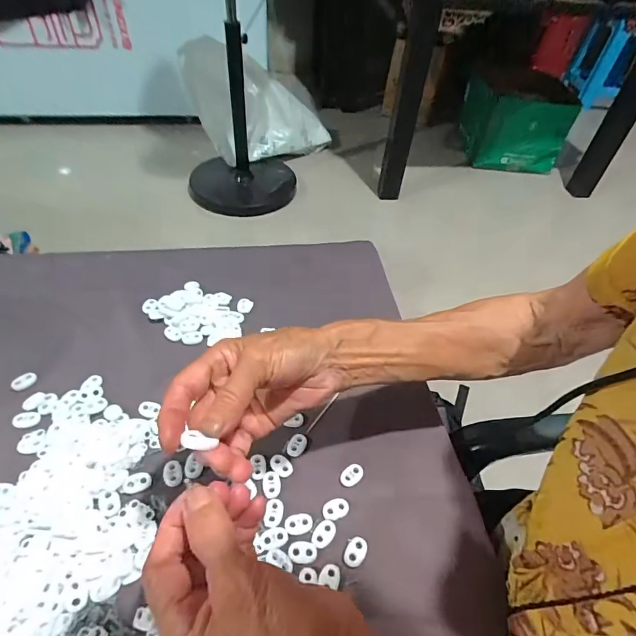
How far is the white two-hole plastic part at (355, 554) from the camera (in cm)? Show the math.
Opposite edges: (355, 536), (355, 568)
Physical span ≈ 2.5 cm
Span in pixels = 568 − 536 = 32 px
Focal length ≈ 410 px
Depth = focal length × physical span / span in pixels = 410 × 2.5 / 32 = 32.0 cm
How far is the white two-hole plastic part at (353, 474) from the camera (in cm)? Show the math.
Opposite edges: (342, 485), (361, 466)
Physical span ≈ 2.4 cm
Span in pixels = √((361 − 342)² + (485 − 466)²) = 27 px
Depth = focal length × physical span / span in pixels = 410 × 2.4 / 27 = 36.4 cm
